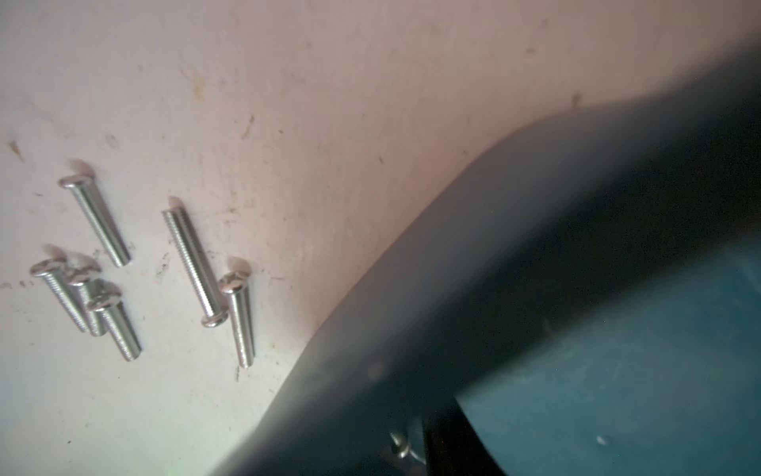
Query: What is the two-direction offset between the gripper axis and the thin silver screw at 80,184?
A) right by 10.1 centimeters, up by 6.2 centimeters
B) left by 10.1 centimeters, down by 6.2 centimeters
C) right by 10.1 centimeters, down by 6.2 centimeters
D) left by 10.1 centimeters, up by 6.2 centimeters
Result: D
Query: From the fingertips, how far forward (along the gripper axis) is the thin silver screw at 80,184?
A) 7.3 centimeters
B) 3.5 centimeters
C) 5.1 centimeters
D) 2.4 centimeters
Result: D
Query: I need the distance between the fingertips and the short screw at 107,304.
A) 25.3 centimeters
B) 11.8 centimeters
Result: B
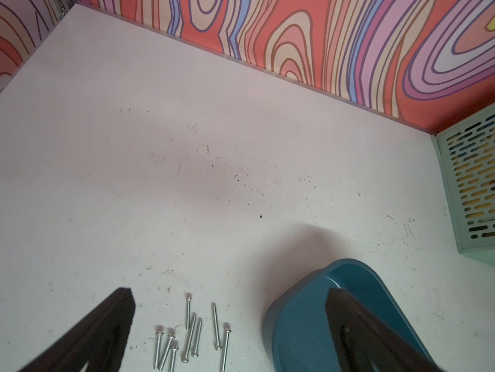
Query: What is the two-direction offset between the gripper axis and the thin silver screw at 197,337?
A) left by 3.6 centimeters, down by 17.7 centimeters
B) left by 3.6 centimeters, up by 17.7 centimeters
C) right by 3.6 centimeters, down by 17.7 centimeters
D) right by 3.6 centimeters, up by 17.7 centimeters
Result: A
Query: From the fingertips, how far forward (along the gripper axis) is the thin silver screw at 197,337?
A) 17.3 centimeters
B) 8.1 centimeters
Result: B
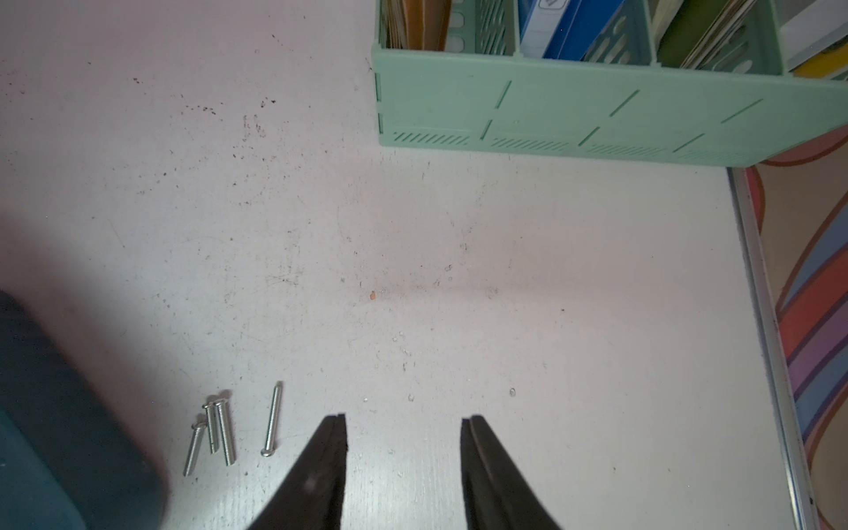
Query: What is the two-direction offset between the gripper axis and the organizer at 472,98?
A) left by 4.0 centimeters, up by 9.2 centimeters
B) left by 4.0 centimeters, down by 9.2 centimeters
C) right by 4.0 centimeters, up by 9.2 centimeters
D) right by 4.0 centimeters, down by 9.2 centimeters
Result: C
Query: From the fingertips, how far forward (along the gripper axis) is the organizer?
A) 7.3 centimeters
B) 16.0 centimeters
C) 3.3 centimeters
Result: B
